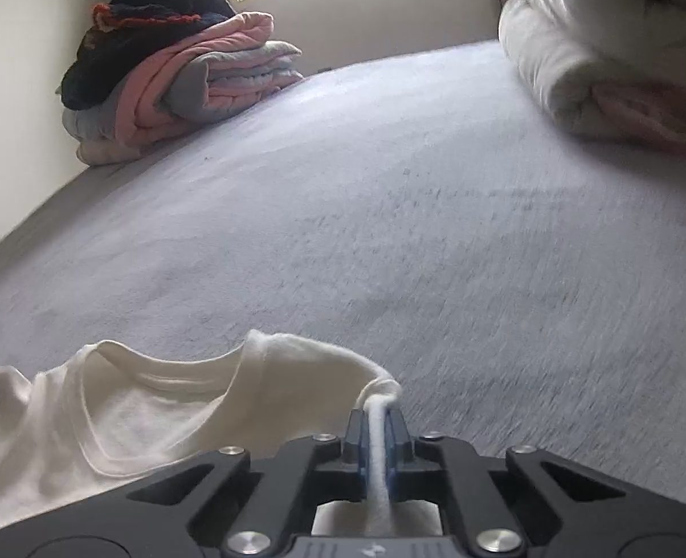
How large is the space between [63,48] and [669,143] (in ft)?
8.400

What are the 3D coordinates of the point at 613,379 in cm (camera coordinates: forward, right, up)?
(15.1, 11.5, -4.1)

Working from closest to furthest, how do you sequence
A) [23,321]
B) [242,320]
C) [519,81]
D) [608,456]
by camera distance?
[608,456] < [242,320] < [23,321] < [519,81]

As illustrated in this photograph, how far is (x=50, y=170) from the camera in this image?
1699 mm

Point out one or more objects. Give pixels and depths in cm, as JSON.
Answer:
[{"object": "grey bed", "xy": [436, 225], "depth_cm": 29.2}]

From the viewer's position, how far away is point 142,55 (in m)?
0.882

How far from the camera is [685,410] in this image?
12.4 centimetres

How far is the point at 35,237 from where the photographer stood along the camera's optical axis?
82.2 cm

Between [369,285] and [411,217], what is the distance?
8.1 centimetres

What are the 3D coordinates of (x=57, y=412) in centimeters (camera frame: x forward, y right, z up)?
(19.3, -16.5, -7.1)

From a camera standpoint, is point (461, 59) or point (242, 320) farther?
point (461, 59)

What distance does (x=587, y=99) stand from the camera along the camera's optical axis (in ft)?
1.092

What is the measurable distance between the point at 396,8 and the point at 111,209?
6.158ft

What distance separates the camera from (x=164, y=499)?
68mm

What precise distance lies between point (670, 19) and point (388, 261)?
32.7 centimetres

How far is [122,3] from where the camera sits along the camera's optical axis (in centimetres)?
94.5

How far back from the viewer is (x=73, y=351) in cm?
31.4

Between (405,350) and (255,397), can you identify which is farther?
(405,350)
